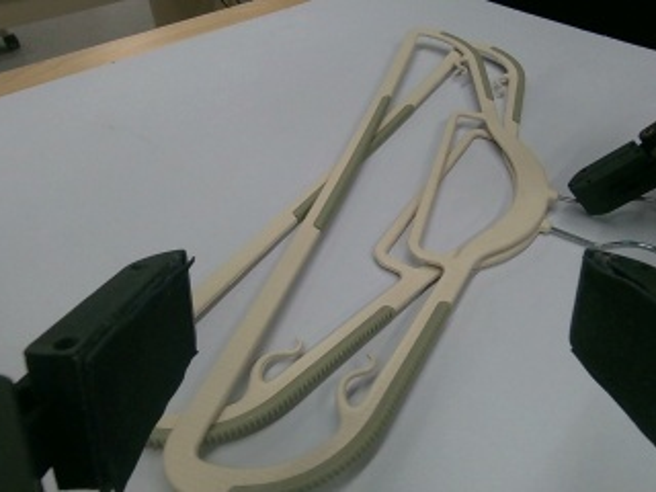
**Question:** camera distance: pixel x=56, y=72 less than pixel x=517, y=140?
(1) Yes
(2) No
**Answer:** (2) No

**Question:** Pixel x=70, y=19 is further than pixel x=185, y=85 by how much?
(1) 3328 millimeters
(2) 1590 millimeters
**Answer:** (2) 1590 millimeters

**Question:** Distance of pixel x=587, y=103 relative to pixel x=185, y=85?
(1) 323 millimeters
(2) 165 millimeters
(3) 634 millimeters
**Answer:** (1) 323 millimeters

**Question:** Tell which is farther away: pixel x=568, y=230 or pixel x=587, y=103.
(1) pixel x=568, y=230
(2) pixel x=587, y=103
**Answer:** (2) pixel x=587, y=103

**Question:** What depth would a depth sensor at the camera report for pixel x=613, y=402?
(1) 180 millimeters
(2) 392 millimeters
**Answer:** (1) 180 millimeters

